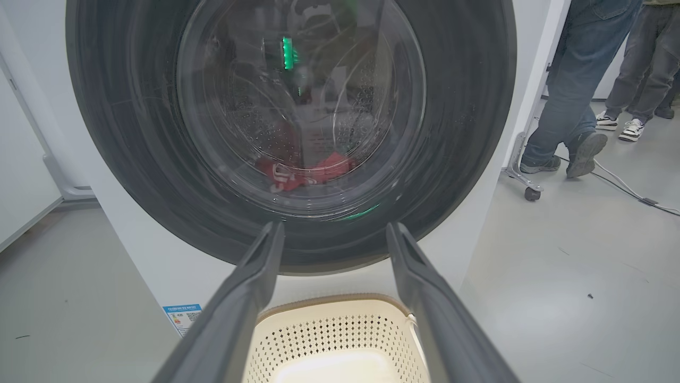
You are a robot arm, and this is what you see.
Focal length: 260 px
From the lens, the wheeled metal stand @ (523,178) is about 105.5 centimeters away.
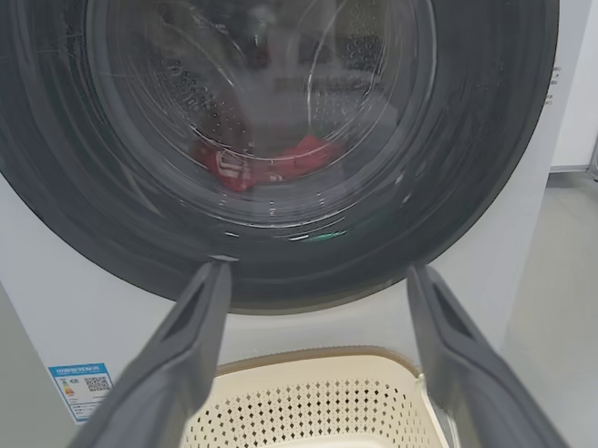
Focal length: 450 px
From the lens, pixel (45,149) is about 37.6 centimeters away.
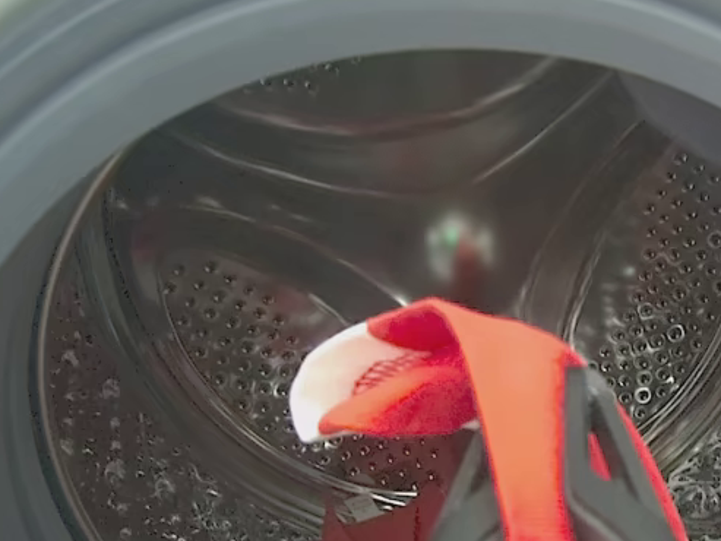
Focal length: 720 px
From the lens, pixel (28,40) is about 16.7 centimeters away.
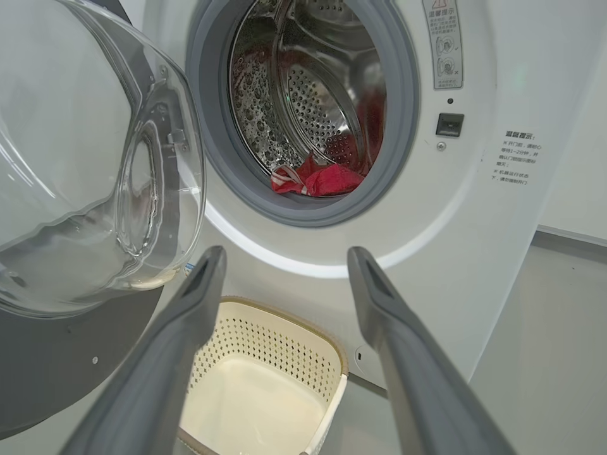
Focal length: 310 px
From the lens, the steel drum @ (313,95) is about 76.7 centimeters away.
